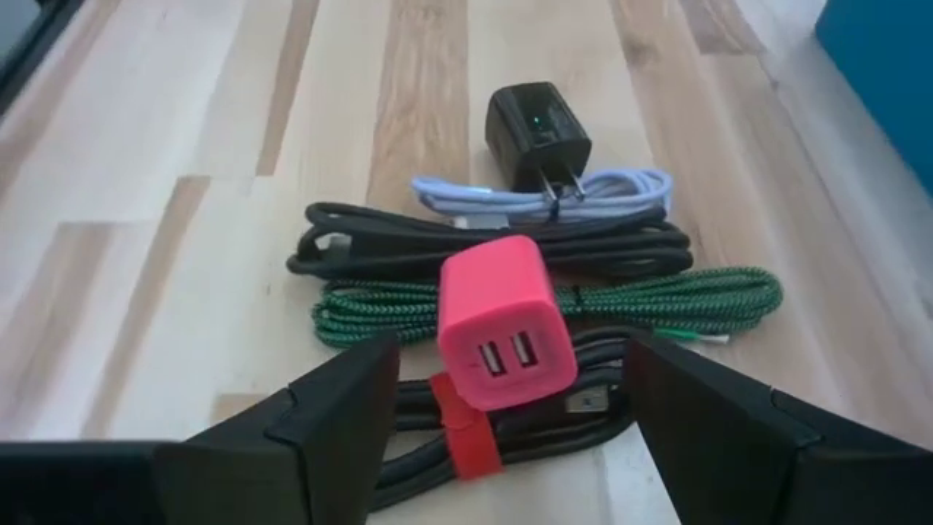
In a depth map from this camera where larger values mean farther, would the pink USB charger at (x=506, y=336) have a smaller value than the black charger at (x=538, y=133)?

yes

Is the sign of range_to(the black charger at (x=538, y=133)) minus range_to(the pink USB charger at (x=506, y=336)) negative or positive?

positive

A scan reads the image's pixels row by row starting from the bottom. Which does it reach first, the black charger at (x=538, y=133) or the pink USB charger at (x=506, y=336)?

the pink USB charger

